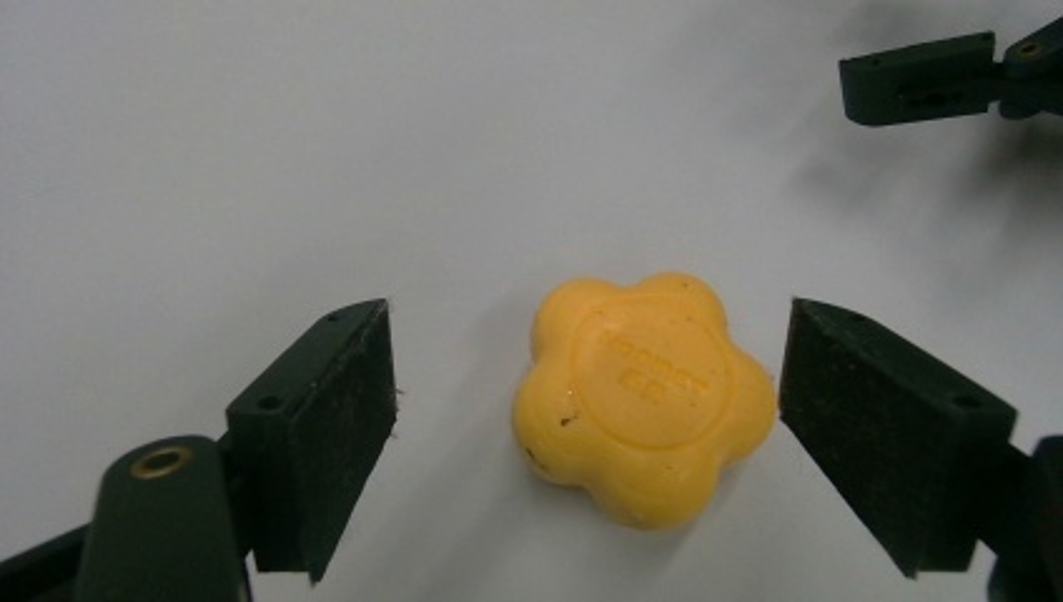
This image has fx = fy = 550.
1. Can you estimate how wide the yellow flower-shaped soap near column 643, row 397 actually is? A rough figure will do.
That'd be about 0.06 metres.
